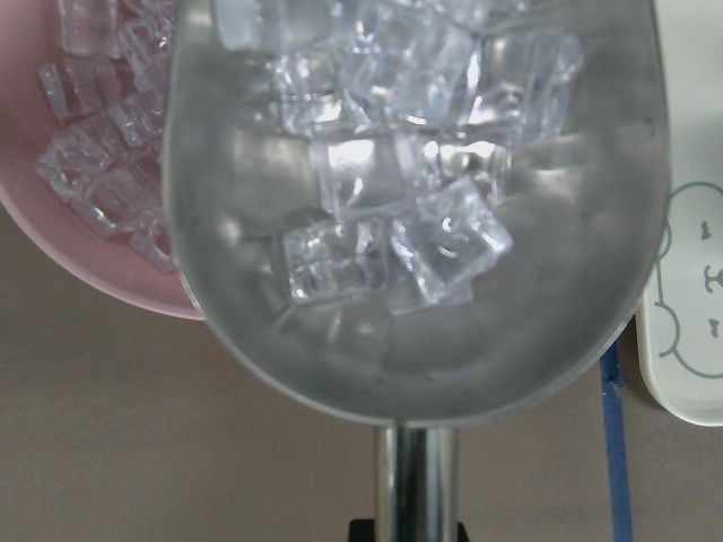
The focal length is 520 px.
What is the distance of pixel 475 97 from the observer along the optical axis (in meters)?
0.122

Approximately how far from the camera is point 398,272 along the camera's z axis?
0.113m

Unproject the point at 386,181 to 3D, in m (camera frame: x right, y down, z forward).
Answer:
(0.005, -0.020, 0.116)

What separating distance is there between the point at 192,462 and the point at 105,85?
0.188m

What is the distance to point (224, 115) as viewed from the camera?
0.116 metres

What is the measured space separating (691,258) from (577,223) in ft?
0.661

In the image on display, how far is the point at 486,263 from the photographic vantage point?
0.112 m

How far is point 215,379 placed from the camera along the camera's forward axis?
27.5 centimetres

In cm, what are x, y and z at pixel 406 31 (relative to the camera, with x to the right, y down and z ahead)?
(1.0, -5.4, 11.8)

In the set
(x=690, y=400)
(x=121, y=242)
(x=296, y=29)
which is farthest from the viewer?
(x=690, y=400)

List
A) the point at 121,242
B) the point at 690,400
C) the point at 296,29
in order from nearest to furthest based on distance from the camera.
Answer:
1. the point at 296,29
2. the point at 121,242
3. the point at 690,400

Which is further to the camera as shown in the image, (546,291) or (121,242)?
(121,242)

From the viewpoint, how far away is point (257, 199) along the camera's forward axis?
0.383ft

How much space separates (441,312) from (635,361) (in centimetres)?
21.0

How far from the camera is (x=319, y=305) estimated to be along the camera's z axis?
111 mm

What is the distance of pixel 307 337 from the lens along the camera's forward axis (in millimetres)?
109

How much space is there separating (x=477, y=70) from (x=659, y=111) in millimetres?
69

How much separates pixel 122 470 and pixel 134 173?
0.515 feet

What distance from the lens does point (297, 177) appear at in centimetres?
11.7

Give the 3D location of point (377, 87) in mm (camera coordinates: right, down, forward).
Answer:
(3, -41, 119)

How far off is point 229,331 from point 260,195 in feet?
0.101

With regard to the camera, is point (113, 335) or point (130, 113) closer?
point (130, 113)

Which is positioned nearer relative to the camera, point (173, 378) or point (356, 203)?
point (356, 203)
